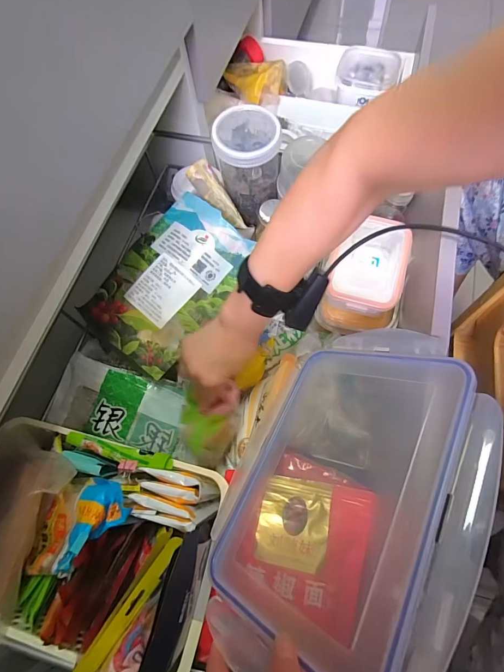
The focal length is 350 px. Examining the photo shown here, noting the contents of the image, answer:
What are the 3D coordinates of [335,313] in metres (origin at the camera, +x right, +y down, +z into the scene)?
(0.115, -0.030, 0.474)

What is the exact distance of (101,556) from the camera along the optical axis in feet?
1.187

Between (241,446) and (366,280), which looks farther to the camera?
(241,446)

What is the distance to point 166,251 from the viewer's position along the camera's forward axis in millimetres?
532

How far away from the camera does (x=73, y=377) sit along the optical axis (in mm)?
511

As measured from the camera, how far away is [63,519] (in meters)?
0.361

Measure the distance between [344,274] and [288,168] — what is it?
199 millimetres

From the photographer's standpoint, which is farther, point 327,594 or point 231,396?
point 231,396

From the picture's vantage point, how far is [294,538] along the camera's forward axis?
0.357m

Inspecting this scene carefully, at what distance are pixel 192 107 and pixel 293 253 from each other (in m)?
0.452

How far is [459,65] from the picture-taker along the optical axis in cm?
19.8

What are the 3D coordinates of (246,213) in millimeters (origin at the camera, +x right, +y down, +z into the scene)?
(-9, -208, 608)

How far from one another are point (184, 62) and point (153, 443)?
56.2 cm

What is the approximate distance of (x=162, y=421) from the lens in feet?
1.663

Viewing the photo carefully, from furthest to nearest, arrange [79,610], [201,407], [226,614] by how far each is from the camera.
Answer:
[201,407] > [79,610] > [226,614]

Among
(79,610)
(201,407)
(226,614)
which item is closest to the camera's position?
(226,614)

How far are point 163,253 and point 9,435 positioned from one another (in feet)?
1.017

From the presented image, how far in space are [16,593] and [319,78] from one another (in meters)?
1.079

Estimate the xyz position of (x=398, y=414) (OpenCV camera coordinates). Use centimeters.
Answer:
(17.4, 9.4, 40.2)

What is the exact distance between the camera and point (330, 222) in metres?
0.294

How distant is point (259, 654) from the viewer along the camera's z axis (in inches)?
9.53

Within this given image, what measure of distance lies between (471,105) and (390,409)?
0.309 m

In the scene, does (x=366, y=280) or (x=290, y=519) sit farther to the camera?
(x=366, y=280)
